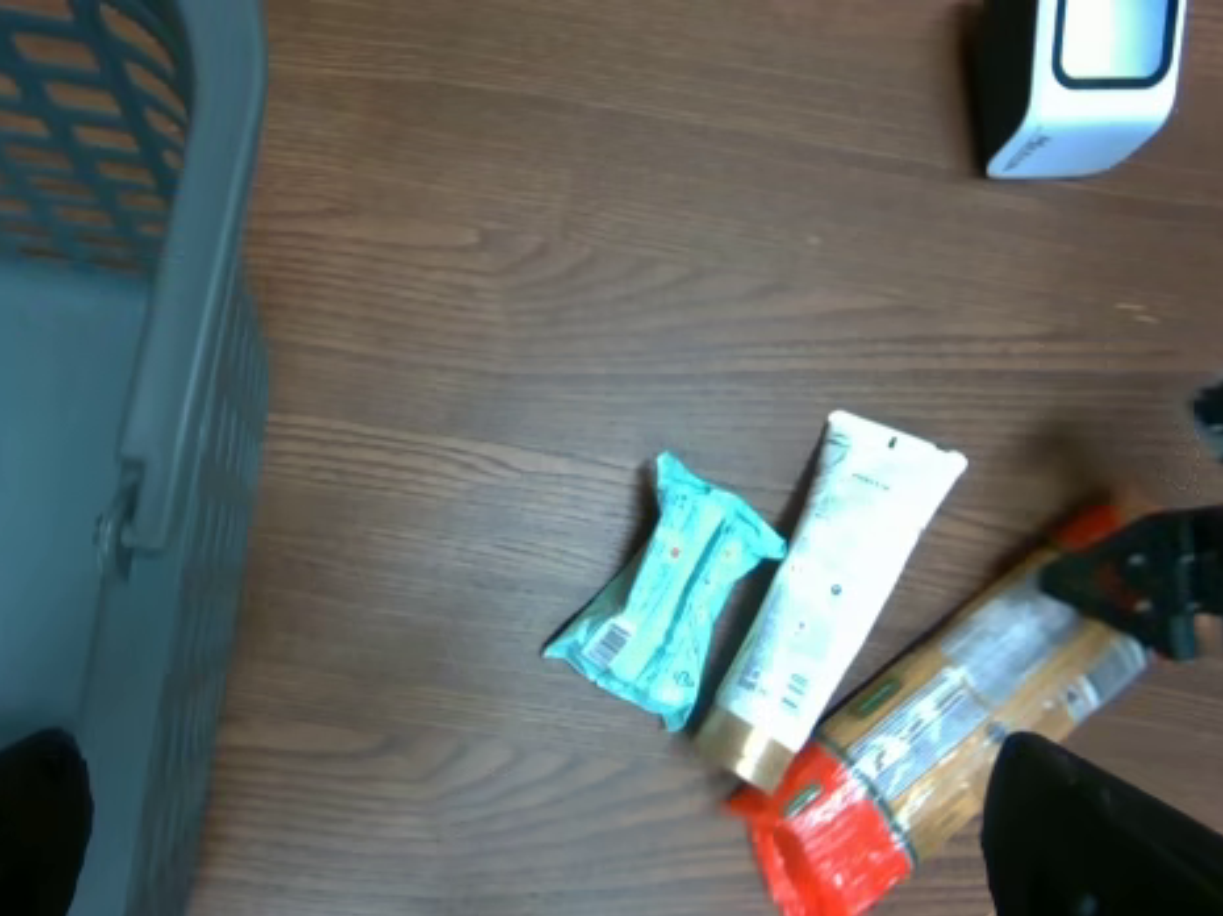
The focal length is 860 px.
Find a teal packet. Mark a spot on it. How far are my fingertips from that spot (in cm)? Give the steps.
Where the fingertips would meet: at (517, 779), depth: about 9.5 cm
Teal packet: at (635, 640), depth: about 44.3 cm
Ahead = object depth - fingertip depth = 44.3 - 9.5 = 34.8 cm
Right of the fingertips: about 5.7 cm
Down from the fingertips: about 5.1 cm
Total distance = sqrt(ahead^2 + right^2 + down^2) = sqrt(34.8^2 + 5.7^2 + 5.1^2) = 35.6 cm
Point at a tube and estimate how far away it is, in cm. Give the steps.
Pixel: (885, 477)
Edge pixels: (755, 783), (901, 433)
Size in the image = sqrt((901 - 755)^2 + (783 - 433)^2) = 379 px
True size: about 20.5 cm
Depth = focal length * true size / size in the image = 860 * 20.5 / 379 = 46.5 cm
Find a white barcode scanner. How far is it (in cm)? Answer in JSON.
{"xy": [1079, 56], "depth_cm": 46.9}
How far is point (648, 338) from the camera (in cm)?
49.5
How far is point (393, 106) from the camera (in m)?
0.498
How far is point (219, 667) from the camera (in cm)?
41.4
